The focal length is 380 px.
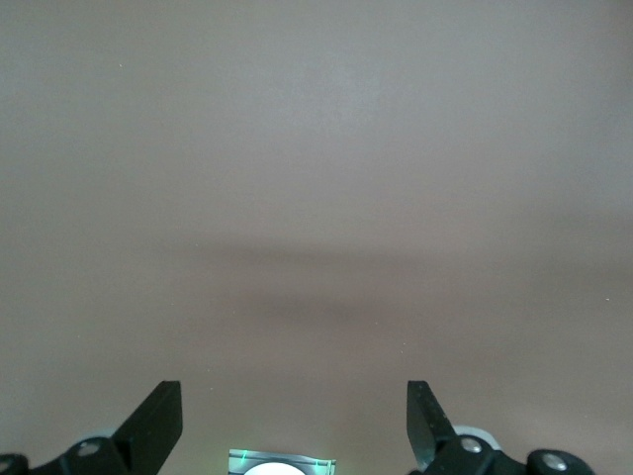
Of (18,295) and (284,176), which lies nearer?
(284,176)

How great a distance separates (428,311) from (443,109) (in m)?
0.317

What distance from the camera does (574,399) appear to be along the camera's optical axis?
66.4 centimetres

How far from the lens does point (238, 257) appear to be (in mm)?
615

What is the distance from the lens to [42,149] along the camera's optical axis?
1.905ft

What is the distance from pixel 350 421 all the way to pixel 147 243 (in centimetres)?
46.1

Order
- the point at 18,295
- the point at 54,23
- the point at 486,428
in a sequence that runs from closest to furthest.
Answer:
the point at 54,23 → the point at 18,295 → the point at 486,428

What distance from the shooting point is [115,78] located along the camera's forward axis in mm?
557

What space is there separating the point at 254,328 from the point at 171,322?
0.459 feet

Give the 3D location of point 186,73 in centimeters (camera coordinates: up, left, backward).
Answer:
(24.5, 19.4, -55.5)

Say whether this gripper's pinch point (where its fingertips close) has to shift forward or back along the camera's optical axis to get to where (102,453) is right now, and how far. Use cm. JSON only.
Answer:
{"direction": "back", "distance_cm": 6.3}

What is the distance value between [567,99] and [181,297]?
2.187 ft

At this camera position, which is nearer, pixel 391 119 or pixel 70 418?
pixel 391 119

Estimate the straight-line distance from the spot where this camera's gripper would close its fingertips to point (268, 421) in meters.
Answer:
0.582

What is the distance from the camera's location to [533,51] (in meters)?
0.543

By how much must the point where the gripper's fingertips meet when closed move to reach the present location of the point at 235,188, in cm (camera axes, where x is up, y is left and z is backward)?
(14.4, 11.9, -42.7)

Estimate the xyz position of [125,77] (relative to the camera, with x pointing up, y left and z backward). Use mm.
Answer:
(240, 285, -557)

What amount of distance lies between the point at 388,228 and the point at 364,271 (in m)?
0.079

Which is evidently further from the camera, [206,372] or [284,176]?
[206,372]

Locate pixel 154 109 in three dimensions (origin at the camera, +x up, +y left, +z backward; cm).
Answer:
(19.7, 24.5, -56.7)

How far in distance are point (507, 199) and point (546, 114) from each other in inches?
5.26

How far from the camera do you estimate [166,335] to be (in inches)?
25.45

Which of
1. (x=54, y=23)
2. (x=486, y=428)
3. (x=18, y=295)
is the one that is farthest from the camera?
(x=486, y=428)

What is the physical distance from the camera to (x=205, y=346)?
2.132ft

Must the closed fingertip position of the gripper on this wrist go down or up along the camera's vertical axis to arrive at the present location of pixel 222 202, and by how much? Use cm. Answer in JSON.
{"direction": "up", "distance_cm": 12.4}

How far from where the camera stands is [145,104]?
56.5cm

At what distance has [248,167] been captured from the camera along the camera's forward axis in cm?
58.4
